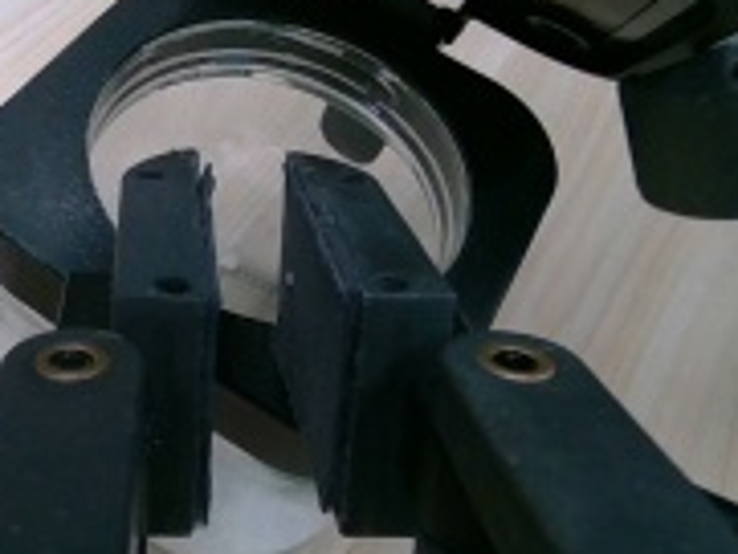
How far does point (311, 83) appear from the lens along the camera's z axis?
148 mm

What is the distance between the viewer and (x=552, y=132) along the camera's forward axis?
276mm

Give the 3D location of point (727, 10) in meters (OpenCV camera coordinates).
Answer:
(0.036, -0.028, 0.100)

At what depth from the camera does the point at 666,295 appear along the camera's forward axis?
25.5 cm

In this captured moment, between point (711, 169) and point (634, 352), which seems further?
point (634, 352)

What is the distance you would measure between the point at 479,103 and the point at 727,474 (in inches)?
5.08

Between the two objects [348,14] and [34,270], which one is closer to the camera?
[34,270]

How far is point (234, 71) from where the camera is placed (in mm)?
142

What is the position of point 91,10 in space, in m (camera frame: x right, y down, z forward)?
(-0.080, -0.078, 0.245)

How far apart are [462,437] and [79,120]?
0.255 feet

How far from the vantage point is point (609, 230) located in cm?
26.1

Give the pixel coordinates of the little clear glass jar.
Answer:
[267, 128]

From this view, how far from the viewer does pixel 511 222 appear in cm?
13.8

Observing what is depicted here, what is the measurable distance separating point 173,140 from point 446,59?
0.157ft

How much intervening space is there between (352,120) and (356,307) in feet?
0.26

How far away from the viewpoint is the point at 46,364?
0.234ft

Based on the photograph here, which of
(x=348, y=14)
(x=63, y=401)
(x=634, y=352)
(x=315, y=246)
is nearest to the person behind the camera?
(x=63, y=401)

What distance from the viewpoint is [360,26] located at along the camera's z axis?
5.87 inches
